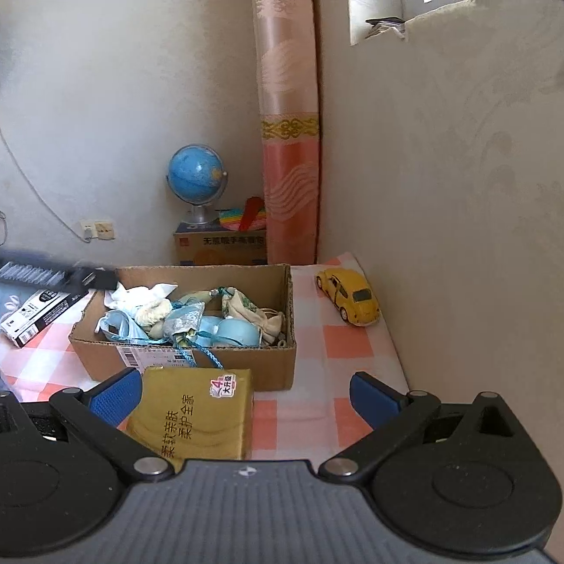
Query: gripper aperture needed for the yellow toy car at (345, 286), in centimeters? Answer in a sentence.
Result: The real width of the yellow toy car at (345, 286) is roughly 5.1 cm.
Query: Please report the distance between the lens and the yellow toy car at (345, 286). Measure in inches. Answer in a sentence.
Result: The yellow toy car at (345, 286) lies at roughly 15.5 in from the camera.
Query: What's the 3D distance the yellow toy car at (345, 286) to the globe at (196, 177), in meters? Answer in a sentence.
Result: The 3D distance between the yellow toy car at (345, 286) and the globe at (196, 177) comes to 0.784 m.
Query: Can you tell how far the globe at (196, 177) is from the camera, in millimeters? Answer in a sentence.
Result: Looking through the camera, the globe at (196, 177) is about 1011 mm away.
